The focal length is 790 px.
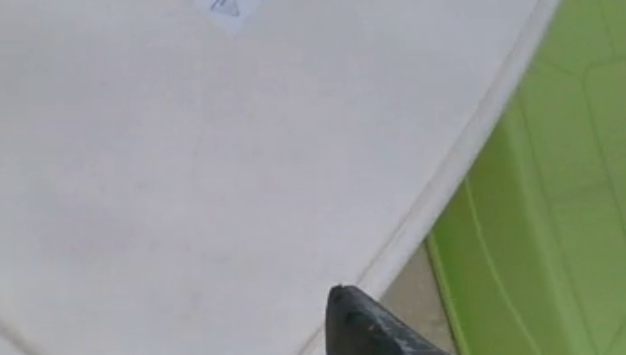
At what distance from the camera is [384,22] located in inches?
12.80

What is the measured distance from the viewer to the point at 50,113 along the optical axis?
0.793ft

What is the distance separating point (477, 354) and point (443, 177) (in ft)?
0.879

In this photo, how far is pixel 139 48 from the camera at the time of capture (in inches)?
10.37

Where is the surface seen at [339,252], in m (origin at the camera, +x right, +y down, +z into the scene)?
(0.008, 0.027, 0.293)

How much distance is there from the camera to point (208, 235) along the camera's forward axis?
0.872 ft

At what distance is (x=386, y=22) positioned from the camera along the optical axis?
1.067ft

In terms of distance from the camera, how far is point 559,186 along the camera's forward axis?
1.736ft

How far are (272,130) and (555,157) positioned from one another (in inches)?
11.75

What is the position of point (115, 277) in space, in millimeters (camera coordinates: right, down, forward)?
(-64, 32, 245)

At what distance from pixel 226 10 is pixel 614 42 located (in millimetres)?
388

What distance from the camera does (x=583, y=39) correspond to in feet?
1.871

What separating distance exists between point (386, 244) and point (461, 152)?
57mm

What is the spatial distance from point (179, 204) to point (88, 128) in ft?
0.131

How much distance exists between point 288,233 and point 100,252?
7.0 centimetres

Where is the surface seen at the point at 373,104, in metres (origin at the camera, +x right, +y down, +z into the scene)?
(0.022, -0.029, 0.315)

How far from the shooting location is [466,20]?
13.72 inches

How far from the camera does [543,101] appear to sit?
0.536 metres
